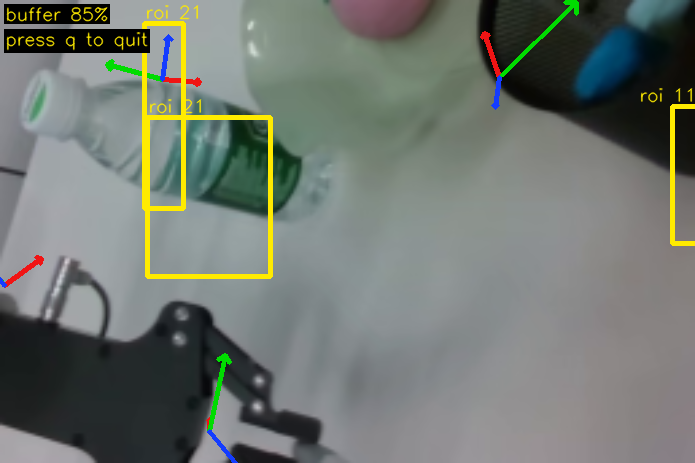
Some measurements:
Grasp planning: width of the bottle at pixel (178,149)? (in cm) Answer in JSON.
{"value_cm": 5.8}
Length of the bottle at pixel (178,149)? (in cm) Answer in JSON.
{"value_cm": 17.7}
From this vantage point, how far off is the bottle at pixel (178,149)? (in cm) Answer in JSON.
{"value_cm": 42.3}
